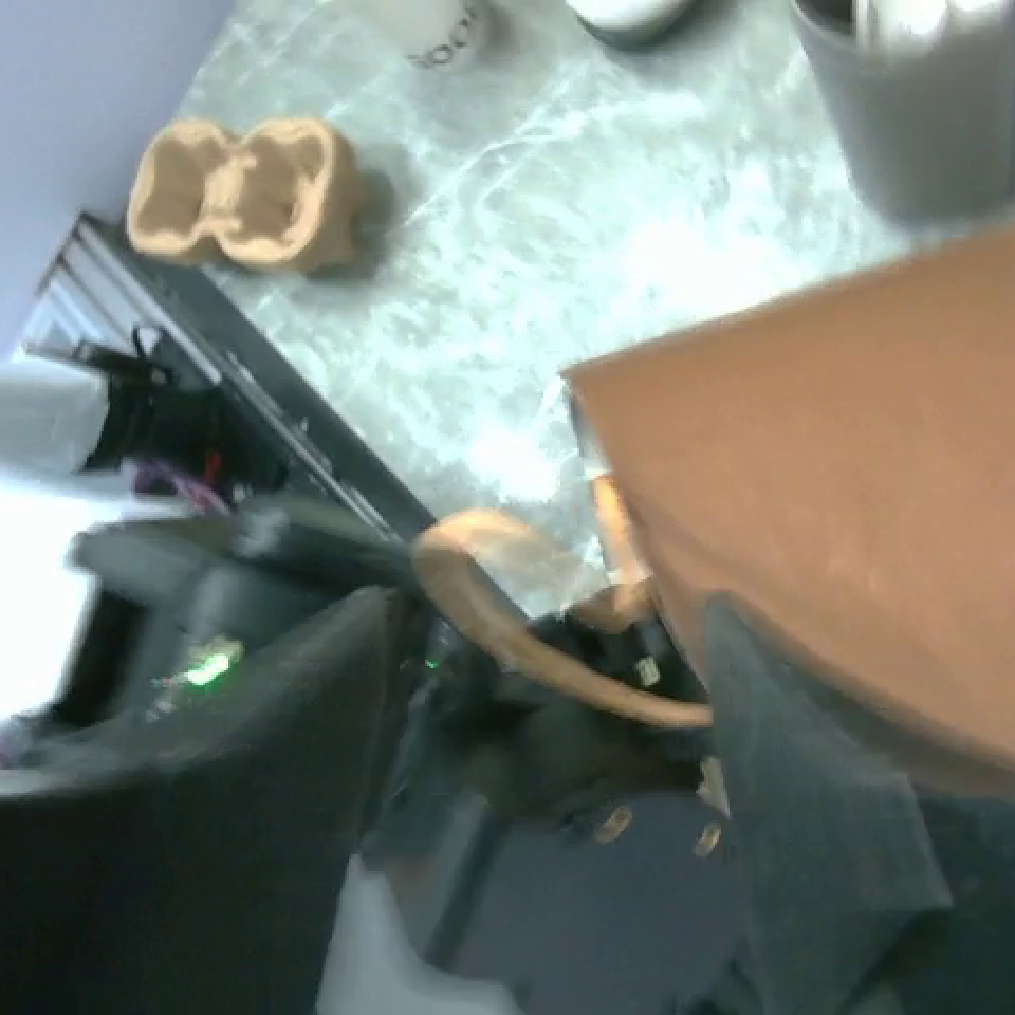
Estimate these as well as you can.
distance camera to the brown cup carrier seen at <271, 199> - 61.4 cm
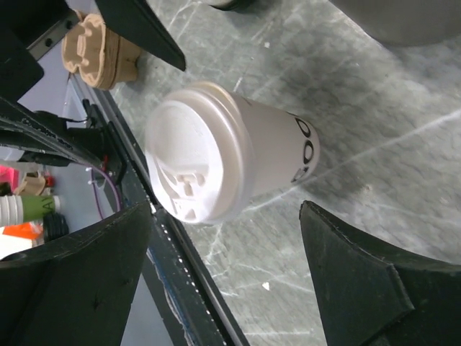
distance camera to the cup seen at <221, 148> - 15.0 cm
